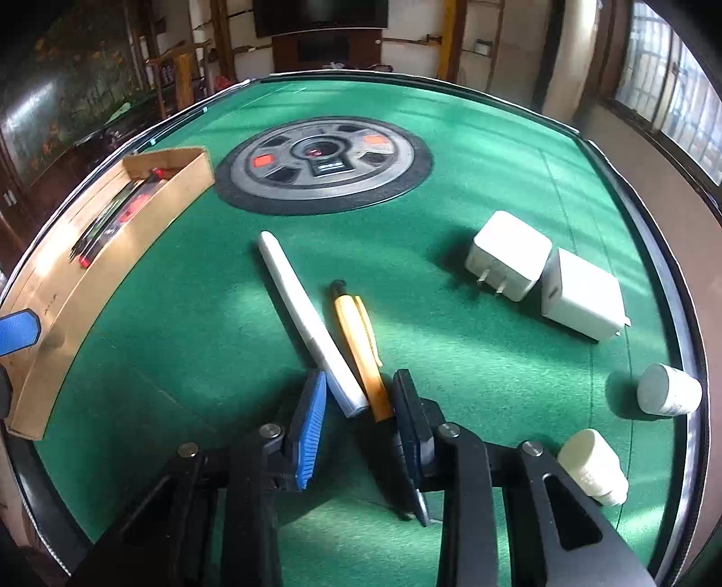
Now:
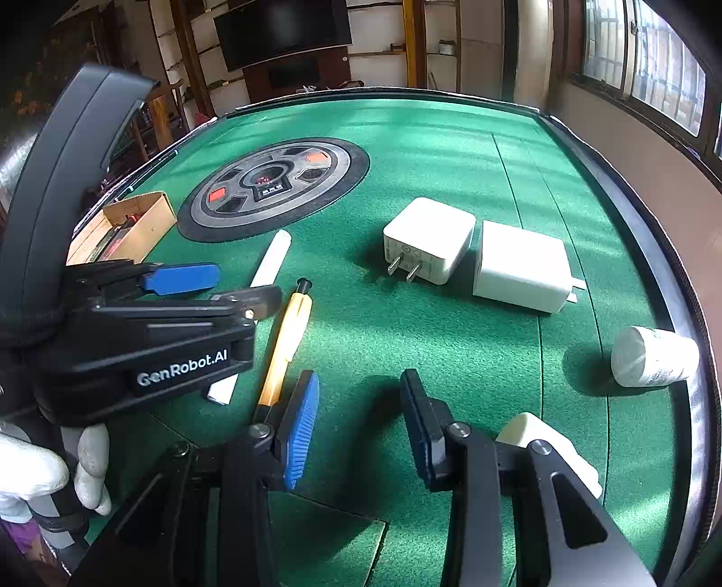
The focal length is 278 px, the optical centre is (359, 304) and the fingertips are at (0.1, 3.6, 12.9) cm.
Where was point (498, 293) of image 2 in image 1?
[565, 318]
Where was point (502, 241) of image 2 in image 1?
[577, 272]
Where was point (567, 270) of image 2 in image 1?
[621, 308]
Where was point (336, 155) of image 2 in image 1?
[397, 142]
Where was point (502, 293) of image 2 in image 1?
[568, 319]
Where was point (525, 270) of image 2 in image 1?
[593, 303]
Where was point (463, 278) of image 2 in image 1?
[532, 297]
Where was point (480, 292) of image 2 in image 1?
[550, 315]
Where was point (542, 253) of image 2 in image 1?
[605, 289]
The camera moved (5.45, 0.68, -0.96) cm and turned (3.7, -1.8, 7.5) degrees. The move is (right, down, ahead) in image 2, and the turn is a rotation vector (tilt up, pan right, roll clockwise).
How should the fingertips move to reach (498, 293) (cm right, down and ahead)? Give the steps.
In image 1: (565, 318)
Lens distortion: too large to triangulate
Depth ≈ 13.8 cm
Right of the camera ≈ 7.5 cm
Down from the camera ≈ -0.6 cm
Offset = (right, down, depth) − fingertips = (7.5, -0.6, 13.8) − (0.1, 3.6, 12.9) = (7.4, -4.2, 0.9) cm
Between the fingers? no
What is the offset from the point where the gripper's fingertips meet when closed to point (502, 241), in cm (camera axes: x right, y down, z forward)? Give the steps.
In image 1: (577, 272)
Lens distortion: too large to triangulate
Depth ≈ 14.0 cm
Right of the camera ≈ 8.1 cm
Down from the camera ≈ -3.5 cm
Offset = (right, down, depth) − fingertips = (8.1, -3.5, 14.0) − (0.1, 3.6, 12.9) = (8.0, -7.1, 1.1) cm
Between the fingers? no
